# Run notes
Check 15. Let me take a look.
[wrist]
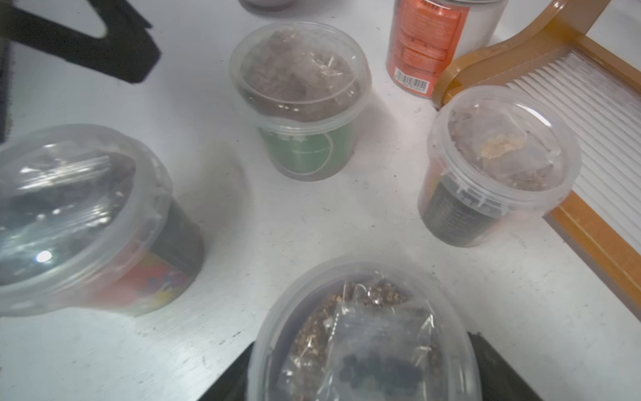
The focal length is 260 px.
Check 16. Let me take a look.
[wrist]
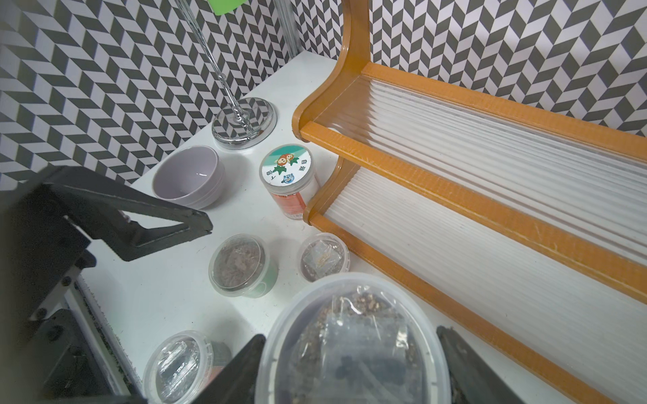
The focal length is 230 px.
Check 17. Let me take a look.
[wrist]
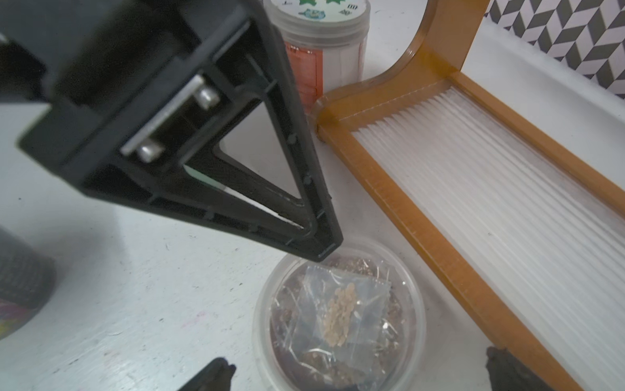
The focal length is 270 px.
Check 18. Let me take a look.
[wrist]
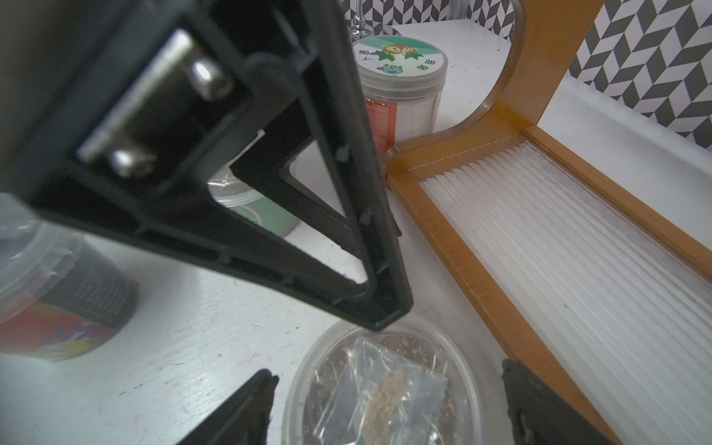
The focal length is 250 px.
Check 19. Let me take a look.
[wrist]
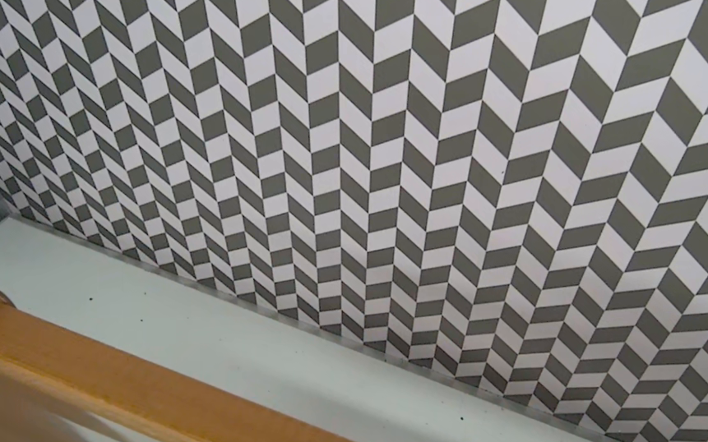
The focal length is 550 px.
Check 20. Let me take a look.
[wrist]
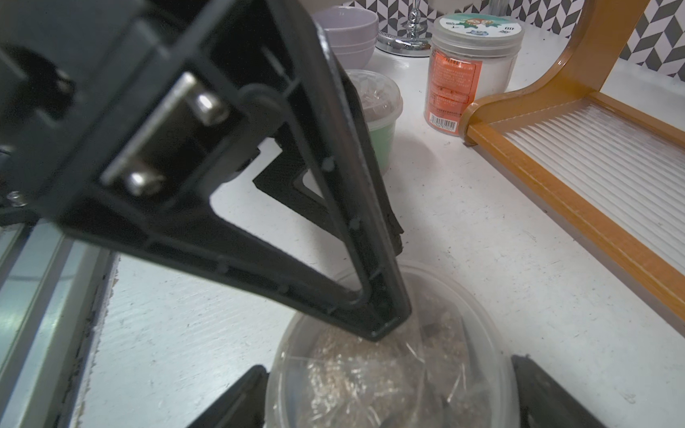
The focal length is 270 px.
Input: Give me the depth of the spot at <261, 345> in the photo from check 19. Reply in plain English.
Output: In camera coordinates, the spot at <261, 345> in the photo from check 19 has a depth of 52.3 cm.
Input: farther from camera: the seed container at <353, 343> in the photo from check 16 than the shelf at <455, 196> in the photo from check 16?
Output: no
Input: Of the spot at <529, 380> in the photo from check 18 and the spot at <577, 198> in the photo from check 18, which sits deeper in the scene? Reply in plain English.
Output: Between the spot at <577, 198> in the photo from check 18 and the spot at <529, 380> in the photo from check 18, the one that lies farther from the camera is the spot at <577, 198> in the photo from check 18.
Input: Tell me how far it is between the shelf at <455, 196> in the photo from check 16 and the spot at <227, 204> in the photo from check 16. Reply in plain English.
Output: Going straight from the shelf at <455, 196> in the photo from check 16 to the spot at <227, 204> in the photo from check 16 covers 37.6 cm.
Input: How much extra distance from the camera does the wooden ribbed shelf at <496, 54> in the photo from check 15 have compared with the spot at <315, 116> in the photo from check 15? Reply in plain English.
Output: From the viewpoint, the wooden ribbed shelf at <496, 54> in the photo from check 15 is farther than the spot at <315, 116> in the photo from check 15 by approximately 6.1 cm.
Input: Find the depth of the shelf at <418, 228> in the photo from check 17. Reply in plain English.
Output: The distance between the camera and the shelf at <418, 228> in the photo from check 17 comes out to 17.7 cm.
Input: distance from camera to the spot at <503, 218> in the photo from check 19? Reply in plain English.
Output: From where the picture was taken, the spot at <503, 218> in the photo from check 19 is about 38.6 cm away.
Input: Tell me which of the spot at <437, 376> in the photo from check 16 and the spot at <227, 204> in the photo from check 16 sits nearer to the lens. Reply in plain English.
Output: Between the spot at <437, 376> in the photo from check 16 and the spot at <227, 204> in the photo from check 16, the one more in the foreground is the spot at <437, 376> in the photo from check 16.
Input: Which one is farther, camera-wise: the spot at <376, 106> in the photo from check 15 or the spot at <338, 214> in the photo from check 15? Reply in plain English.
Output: Comparing how far the spot at <376, 106> in the photo from check 15 and the spot at <338, 214> in the photo from check 15 are from the camera, the farther is the spot at <376, 106> in the photo from check 15.
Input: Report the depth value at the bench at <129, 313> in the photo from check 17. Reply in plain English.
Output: The range from the camera to the bench at <129, 313> in the photo from check 17 is 16.4 cm.
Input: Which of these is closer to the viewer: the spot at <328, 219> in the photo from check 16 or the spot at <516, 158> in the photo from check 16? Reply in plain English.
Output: Of the spot at <328, 219> in the photo from check 16 and the spot at <516, 158> in the photo from check 16, the shallower in depth is the spot at <516, 158> in the photo from check 16.
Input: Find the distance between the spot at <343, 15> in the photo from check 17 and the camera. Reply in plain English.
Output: From the look of it, the spot at <343, 15> in the photo from check 17 is 20.8 cm from the camera.
